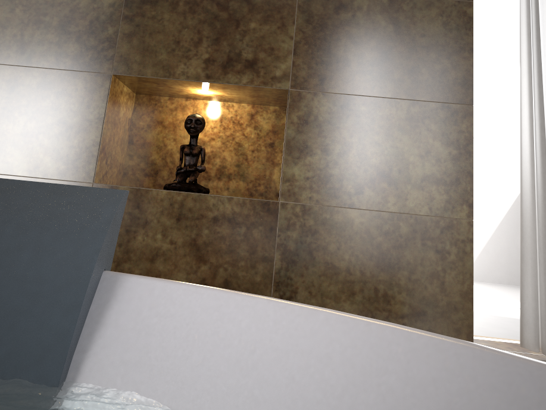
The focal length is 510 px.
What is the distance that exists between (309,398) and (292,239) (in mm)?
1017

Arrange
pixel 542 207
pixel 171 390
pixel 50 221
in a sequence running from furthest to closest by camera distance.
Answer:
1. pixel 542 207
2. pixel 50 221
3. pixel 171 390

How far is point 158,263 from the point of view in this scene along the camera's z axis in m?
1.62

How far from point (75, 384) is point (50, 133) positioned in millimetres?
1133

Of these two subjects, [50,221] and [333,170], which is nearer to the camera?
[50,221]

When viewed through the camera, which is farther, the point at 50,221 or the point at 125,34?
the point at 125,34

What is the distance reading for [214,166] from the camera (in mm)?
1915

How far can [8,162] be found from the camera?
1633 mm

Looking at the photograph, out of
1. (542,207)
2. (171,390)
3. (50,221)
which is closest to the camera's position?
(171,390)

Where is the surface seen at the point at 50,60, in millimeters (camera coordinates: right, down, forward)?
(-740, -470, 1637)

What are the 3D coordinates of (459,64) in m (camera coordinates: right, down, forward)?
(0.61, -0.45, 1.63)

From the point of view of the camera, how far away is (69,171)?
1631 millimetres

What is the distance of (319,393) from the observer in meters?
0.61

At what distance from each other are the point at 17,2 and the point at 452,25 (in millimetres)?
1473

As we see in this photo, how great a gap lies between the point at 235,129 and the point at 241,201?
15.6 inches

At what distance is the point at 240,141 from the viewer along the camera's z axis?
1.92 metres

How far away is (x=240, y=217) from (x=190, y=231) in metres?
0.16

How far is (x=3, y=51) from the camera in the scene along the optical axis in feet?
5.38

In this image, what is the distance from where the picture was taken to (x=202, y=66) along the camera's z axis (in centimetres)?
163

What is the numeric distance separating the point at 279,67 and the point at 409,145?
1.57ft

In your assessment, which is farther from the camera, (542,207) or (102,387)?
(542,207)

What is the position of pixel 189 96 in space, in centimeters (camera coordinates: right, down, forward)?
(-31, -40, 188)

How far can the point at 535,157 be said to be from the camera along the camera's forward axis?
5.23 ft
